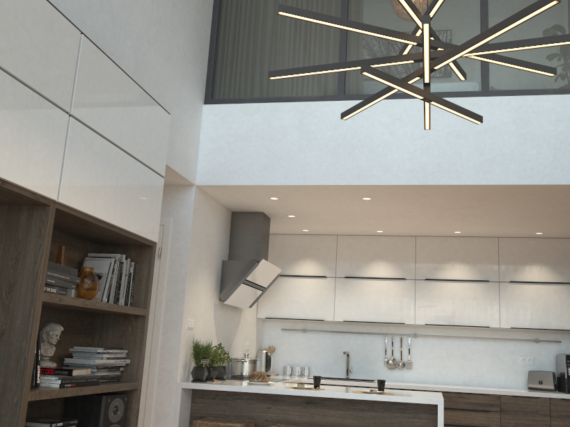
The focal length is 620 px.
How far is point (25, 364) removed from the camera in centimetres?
248

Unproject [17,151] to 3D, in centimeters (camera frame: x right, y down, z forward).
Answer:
(-101, -23, 238)

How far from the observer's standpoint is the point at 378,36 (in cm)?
208

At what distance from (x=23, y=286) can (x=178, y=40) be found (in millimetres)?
2687

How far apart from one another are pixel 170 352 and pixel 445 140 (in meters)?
2.67

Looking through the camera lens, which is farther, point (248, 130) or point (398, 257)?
point (398, 257)

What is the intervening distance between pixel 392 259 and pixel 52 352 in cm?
430

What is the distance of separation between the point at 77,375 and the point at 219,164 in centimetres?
249

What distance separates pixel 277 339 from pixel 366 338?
1016mm

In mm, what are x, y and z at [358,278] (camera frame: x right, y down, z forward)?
(802, 706, 6669)

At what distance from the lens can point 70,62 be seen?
2717mm

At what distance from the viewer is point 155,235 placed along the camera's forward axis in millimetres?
3546

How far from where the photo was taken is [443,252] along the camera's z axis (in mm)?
6525

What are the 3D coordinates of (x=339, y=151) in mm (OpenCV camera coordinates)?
(433, -484, 4840)

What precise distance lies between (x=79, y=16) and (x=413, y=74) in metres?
2.09

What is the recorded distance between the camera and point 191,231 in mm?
4986

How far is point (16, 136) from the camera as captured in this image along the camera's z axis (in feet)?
7.79

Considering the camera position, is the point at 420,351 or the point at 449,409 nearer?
the point at 449,409

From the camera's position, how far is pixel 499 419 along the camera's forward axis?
5.80 m

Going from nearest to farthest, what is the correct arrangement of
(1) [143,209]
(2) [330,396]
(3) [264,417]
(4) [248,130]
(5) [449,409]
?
(1) [143,209] < (2) [330,396] < (3) [264,417] < (4) [248,130] < (5) [449,409]

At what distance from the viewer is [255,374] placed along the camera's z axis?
16.2 ft

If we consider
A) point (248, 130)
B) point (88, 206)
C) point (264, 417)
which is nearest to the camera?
point (88, 206)

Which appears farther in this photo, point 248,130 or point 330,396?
point 248,130
